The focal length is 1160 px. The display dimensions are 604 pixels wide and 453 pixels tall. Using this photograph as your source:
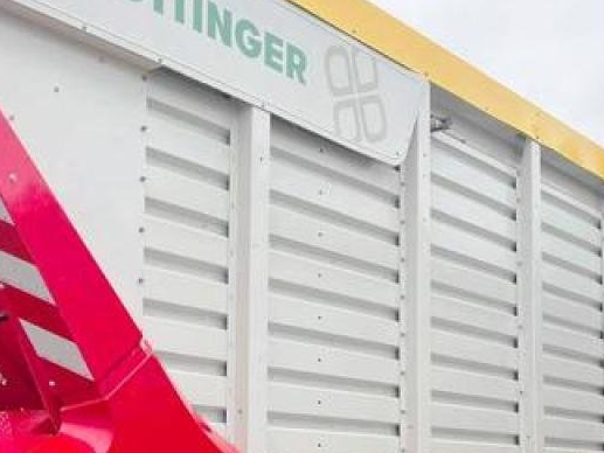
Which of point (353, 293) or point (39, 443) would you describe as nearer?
point (39, 443)

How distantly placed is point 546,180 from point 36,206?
2.92 metres

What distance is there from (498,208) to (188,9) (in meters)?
1.84

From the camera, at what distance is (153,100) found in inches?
122

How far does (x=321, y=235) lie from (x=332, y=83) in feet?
1.59

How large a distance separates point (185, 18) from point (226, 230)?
1.92ft

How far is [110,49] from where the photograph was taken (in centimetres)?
294

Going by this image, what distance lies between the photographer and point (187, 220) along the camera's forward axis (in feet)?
10.3

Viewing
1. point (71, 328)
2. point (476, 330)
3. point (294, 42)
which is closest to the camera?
point (71, 328)

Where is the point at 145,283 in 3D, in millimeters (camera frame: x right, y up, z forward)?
(-397, -142, 2922)

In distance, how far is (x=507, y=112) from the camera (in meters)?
4.61

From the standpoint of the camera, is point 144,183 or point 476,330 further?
point 476,330

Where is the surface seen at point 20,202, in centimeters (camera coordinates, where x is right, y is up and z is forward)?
(-62, 5, 252)

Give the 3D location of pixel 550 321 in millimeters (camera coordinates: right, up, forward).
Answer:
(1017, -395, 4853)

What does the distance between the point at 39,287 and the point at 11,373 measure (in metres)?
0.45

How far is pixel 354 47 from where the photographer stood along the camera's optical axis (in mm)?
3813

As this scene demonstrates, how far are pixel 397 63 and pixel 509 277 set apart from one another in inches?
42.0

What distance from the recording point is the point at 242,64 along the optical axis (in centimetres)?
335

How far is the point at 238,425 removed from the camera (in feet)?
10.3

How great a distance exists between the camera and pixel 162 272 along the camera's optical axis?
9.83 ft

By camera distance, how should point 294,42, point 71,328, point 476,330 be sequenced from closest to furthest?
point 71,328
point 294,42
point 476,330

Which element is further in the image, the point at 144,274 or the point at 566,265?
the point at 566,265

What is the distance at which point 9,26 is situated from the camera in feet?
8.82
